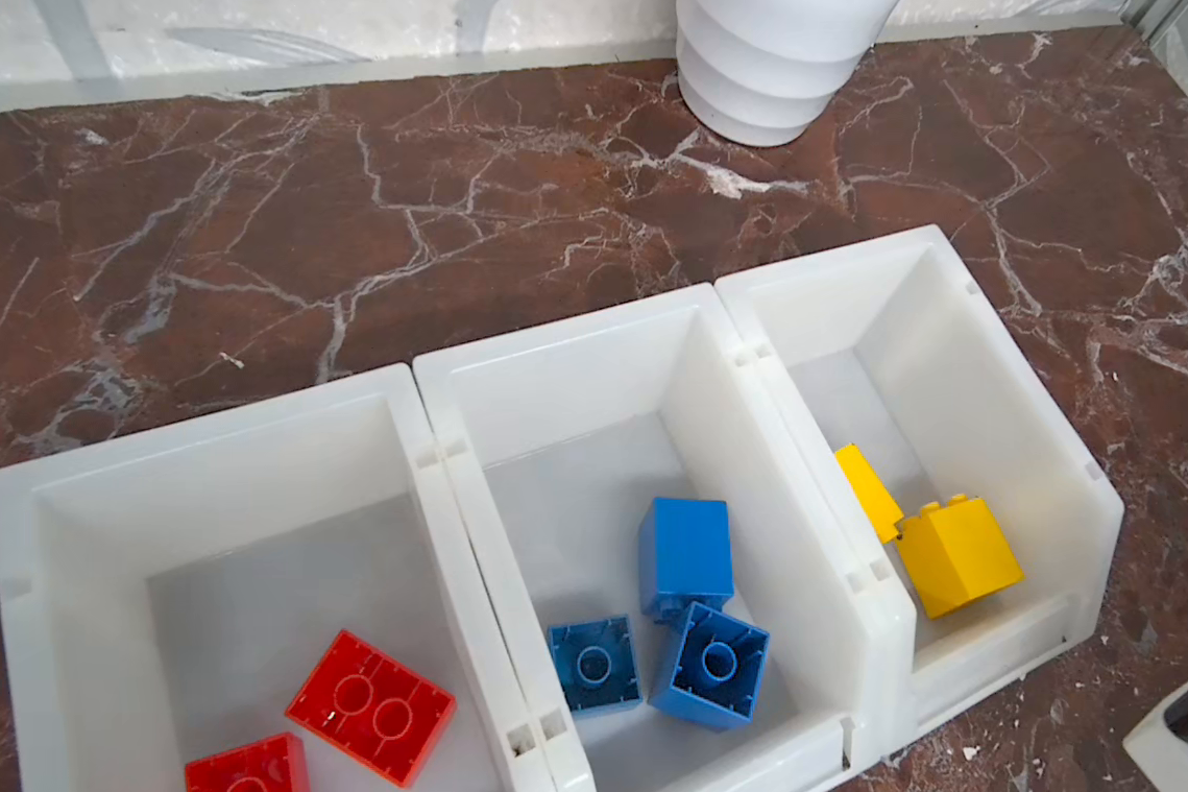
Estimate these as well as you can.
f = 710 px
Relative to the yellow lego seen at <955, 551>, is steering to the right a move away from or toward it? toward
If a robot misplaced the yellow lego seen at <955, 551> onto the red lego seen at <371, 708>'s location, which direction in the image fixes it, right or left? right
